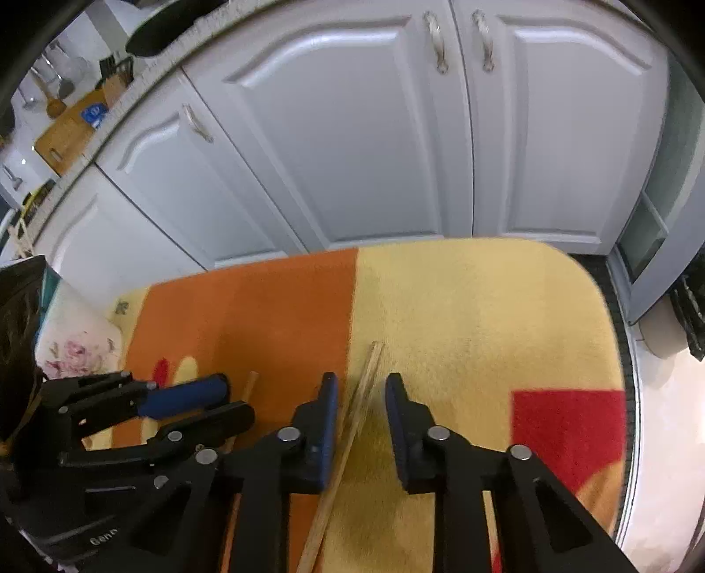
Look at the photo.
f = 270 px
**In this picture, how far from the camera is the spot at pixel (171,324)? Use a full sentence.**
The distance from the camera to the spot at pixel (171,324) is 21.5 cm.

**Seen from the camera, which is farther off, the spot at pixel (363,339) or the spot at pixel (228,98)? Use a full sentence.**
Ranking the spot at pixel (363,339) and the spot at pixel (228,98) by depth, the farther comes out as the spot at pixel (228,98).

**So how far away from us is the spot at pixel (394,213) in this picture? Use a full sentence.**
The picture puts the spot at pixel (394,213) at a depth of 58.1 cm.

**Check whether the spot at pixel (306,475) lies at a greater depth than the spot at pixel (162,220). Yes or no?**
no

**Tell me the distance between the camera and the spot at pixel (535,270). Use a full sentence.**
The camera is separated from the spot at pixel (535,270) by 13.7 cm.

